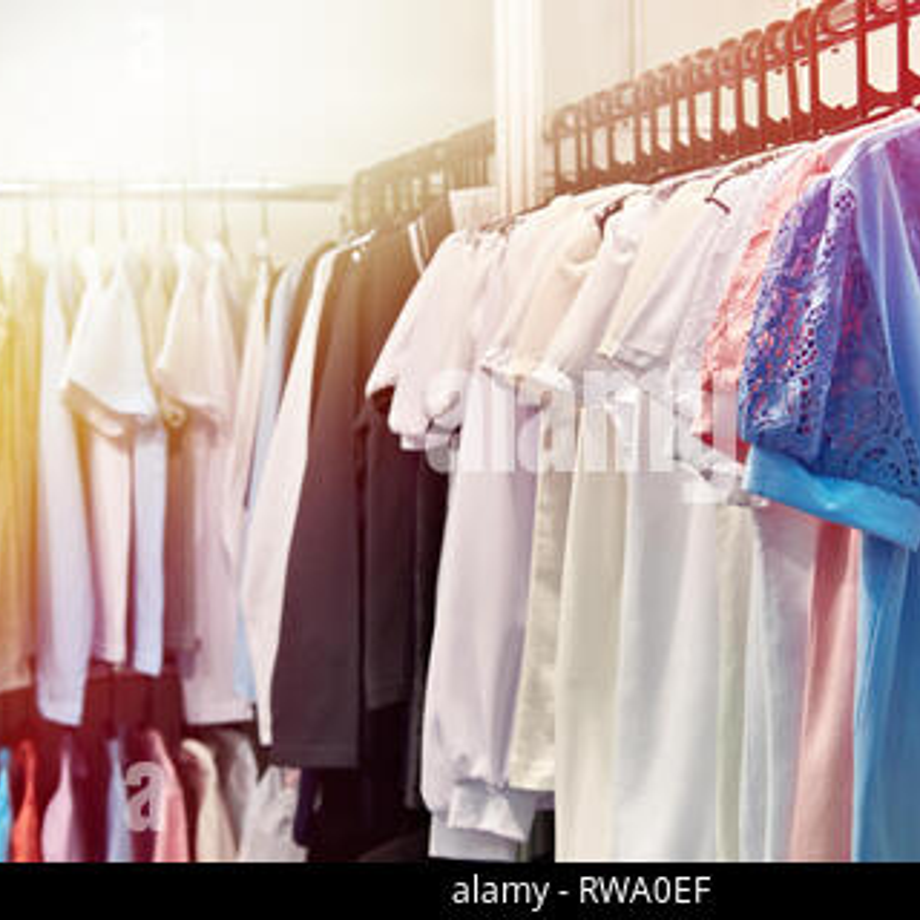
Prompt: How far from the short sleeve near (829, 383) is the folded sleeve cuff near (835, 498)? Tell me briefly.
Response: That's roughly 9 cm.

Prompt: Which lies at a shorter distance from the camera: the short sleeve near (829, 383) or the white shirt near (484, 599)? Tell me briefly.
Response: Closer: the short sleeve

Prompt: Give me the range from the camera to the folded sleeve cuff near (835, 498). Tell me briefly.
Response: Its depth is about 169 cm.

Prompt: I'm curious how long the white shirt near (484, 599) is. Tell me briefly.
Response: My estimate is 66 cm.

